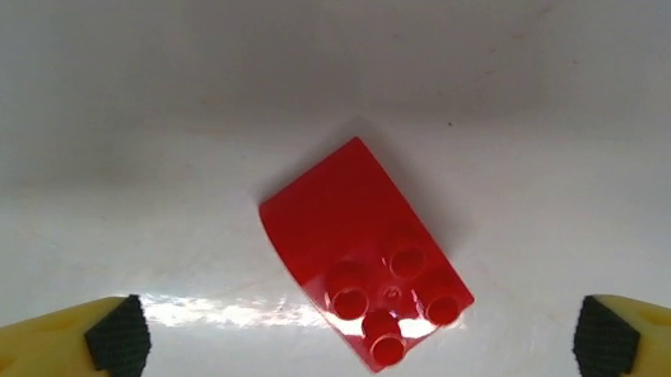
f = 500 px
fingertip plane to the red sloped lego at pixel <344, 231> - 3.0 centimetres
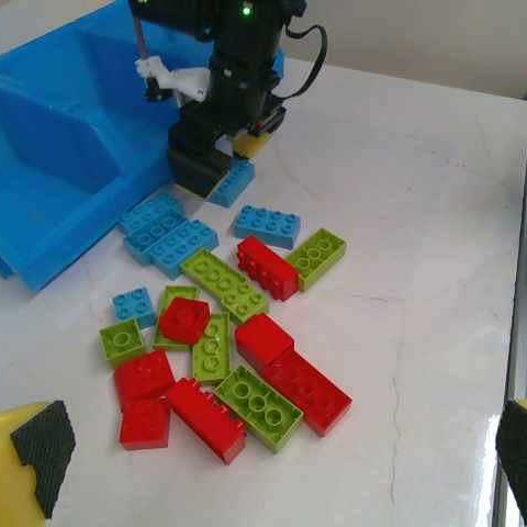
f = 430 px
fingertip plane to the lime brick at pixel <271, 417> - 17.2 centimetres
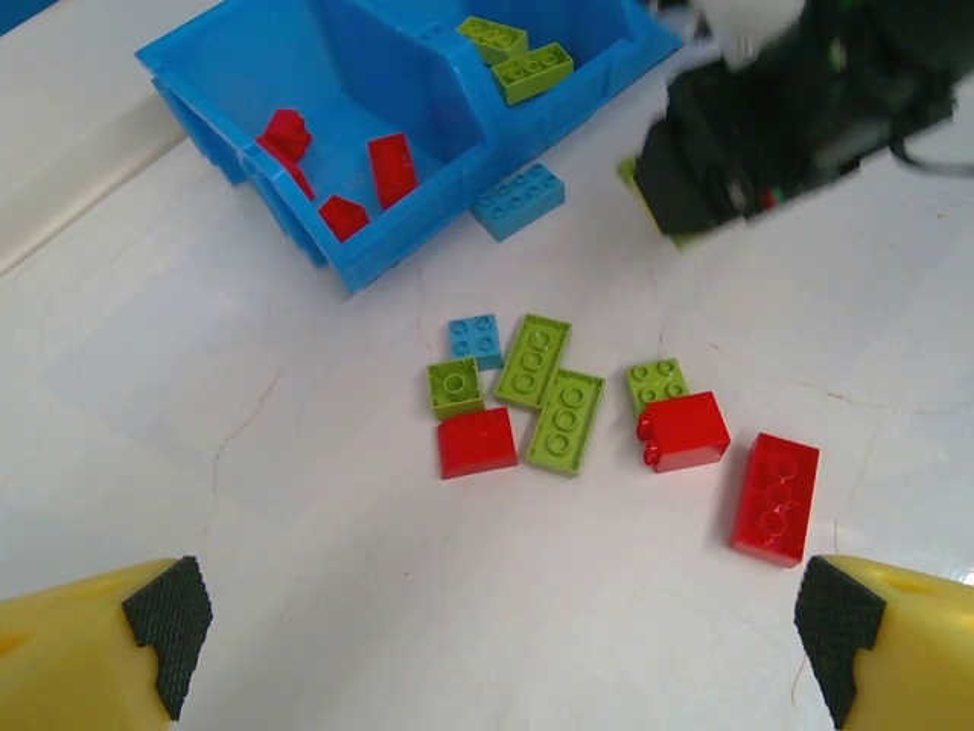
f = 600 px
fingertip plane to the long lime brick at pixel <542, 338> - 29.5 centimetres
